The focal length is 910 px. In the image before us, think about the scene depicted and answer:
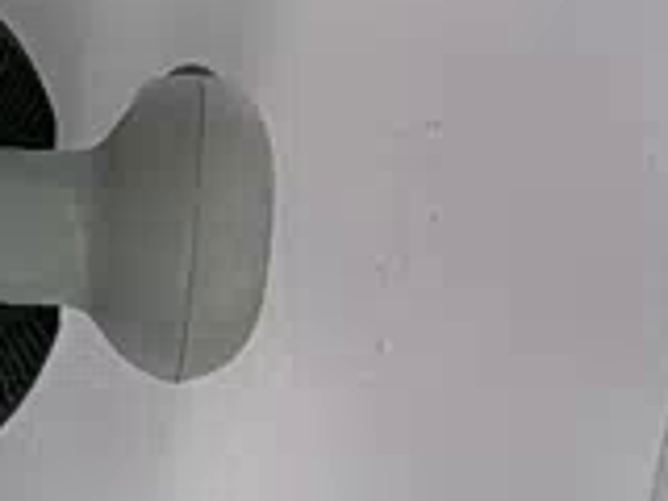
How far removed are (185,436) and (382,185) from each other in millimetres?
117

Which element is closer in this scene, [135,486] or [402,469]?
[135,486]

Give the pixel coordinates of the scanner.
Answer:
(181, 223)

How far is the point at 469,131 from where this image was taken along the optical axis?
1.216ft

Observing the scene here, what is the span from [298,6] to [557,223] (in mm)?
169

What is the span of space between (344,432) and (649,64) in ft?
0.775

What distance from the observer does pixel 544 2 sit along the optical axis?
0.387 m

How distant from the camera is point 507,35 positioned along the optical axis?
14.78 inches

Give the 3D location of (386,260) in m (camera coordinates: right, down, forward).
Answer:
(0.020, 0.004, 0.353)

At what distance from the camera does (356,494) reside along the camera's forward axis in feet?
1.191

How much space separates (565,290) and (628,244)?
0.051 m

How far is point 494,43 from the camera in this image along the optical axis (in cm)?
37.1

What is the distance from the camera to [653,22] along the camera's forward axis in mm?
436

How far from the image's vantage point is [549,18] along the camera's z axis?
0.390 m

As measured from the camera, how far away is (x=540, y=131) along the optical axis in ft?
1.304

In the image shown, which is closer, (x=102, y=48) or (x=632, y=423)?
(x=102, y=48)

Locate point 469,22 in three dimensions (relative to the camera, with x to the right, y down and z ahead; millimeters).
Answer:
(54, -92, 362)

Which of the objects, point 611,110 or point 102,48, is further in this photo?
point 611,110
